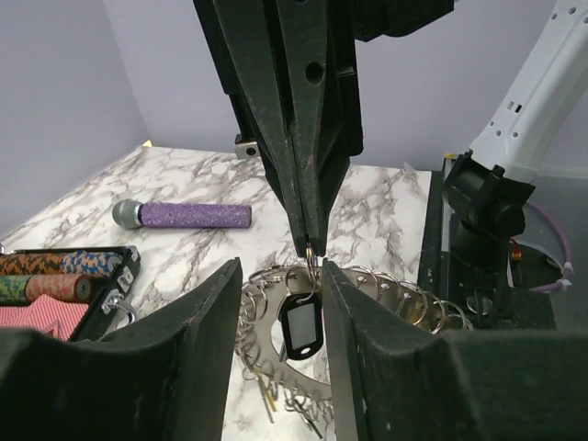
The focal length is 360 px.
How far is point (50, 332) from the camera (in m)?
0.423
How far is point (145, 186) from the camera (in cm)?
74.8
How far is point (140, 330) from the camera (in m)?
0.078
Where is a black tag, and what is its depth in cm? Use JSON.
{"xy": [300, 312], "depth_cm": 18.2}
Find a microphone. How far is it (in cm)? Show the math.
Pixel: (131, 215)
Edges: (112, 214), (251, 214)
Span in pixels = 251 - 112 = 139 px
True span: about 23.6 cm
Distance = focal length * true span / span in pixels = 360 * 23.6 / 139 = 61.1 cm
